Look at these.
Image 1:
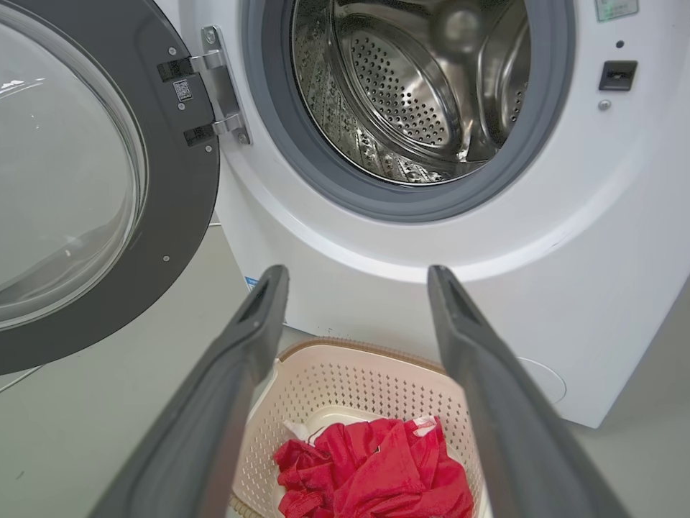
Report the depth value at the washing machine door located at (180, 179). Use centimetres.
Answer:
44
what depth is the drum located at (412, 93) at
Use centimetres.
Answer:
73
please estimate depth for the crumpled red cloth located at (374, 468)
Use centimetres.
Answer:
44
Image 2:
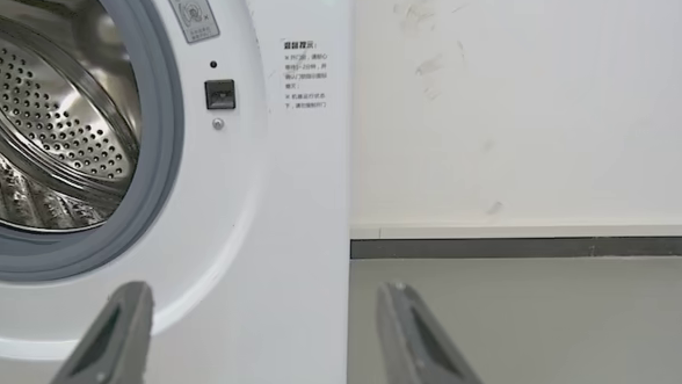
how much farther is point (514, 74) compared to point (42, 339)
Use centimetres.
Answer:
52
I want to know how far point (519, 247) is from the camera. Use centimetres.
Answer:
117
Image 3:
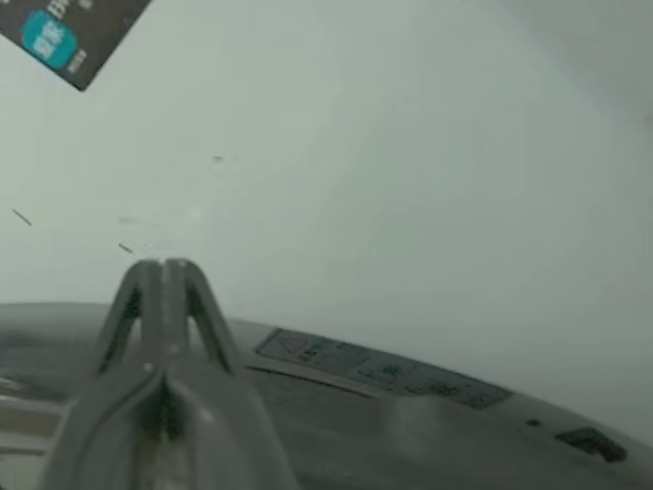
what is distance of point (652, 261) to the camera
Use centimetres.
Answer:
18
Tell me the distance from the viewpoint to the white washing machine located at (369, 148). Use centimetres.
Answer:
16
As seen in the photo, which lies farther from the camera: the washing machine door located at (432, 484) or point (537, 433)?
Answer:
point (537, 433)
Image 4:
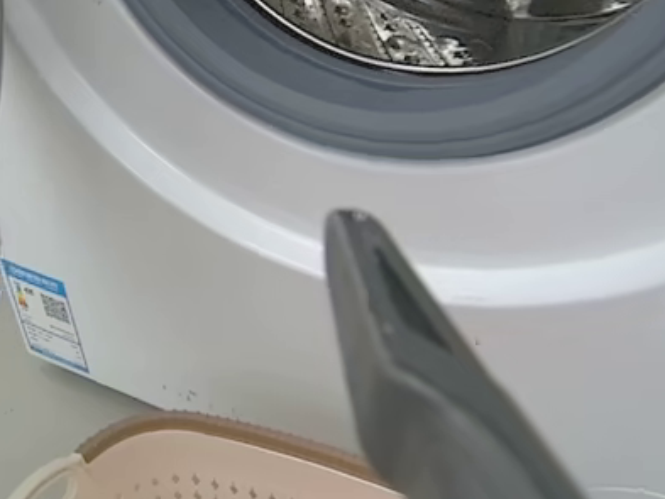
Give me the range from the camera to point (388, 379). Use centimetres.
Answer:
9
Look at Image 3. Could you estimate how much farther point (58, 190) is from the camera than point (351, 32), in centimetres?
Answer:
4
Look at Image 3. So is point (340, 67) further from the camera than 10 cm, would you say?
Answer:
yep
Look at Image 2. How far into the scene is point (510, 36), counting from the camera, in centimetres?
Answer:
103
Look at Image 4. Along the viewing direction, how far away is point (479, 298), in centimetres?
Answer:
49
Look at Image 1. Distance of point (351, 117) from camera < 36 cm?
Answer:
nope
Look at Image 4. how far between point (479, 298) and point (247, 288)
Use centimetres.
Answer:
15
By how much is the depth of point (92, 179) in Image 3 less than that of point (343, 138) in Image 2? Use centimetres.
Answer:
26
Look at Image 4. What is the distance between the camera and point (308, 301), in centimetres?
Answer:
54
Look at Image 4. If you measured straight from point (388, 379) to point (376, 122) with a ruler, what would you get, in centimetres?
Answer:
39
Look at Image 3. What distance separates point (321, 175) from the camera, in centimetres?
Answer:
17
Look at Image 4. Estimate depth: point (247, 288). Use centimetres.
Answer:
56
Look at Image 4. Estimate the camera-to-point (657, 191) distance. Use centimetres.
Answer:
43
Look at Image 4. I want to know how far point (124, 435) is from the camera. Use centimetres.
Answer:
53
